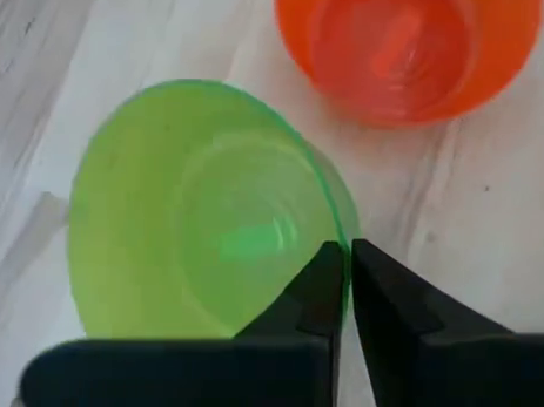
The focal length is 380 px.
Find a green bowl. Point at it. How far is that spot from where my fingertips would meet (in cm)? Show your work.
Where the fingertips would meet: pixel (350, 259), depth ≈ 10.9 cm
Green bowl: pixel (213, 202), depth ≈ 14.9 cm
Ahead = object depth - fingertip depth = 14.9 - 10.9 = 4.0 cm
Right of the fingertips ≈ -5.0 cm
Down from the fingertips ≈ -1.6 cm
Total distance = sqrt(ahead^2 + right^2 + down^2) = sqrt(4.0^2 + (-5.0)^2 + (-1.6)^2) = 6.6 cm
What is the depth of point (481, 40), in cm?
20.1
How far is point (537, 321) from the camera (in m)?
0.194
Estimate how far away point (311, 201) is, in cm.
14.3
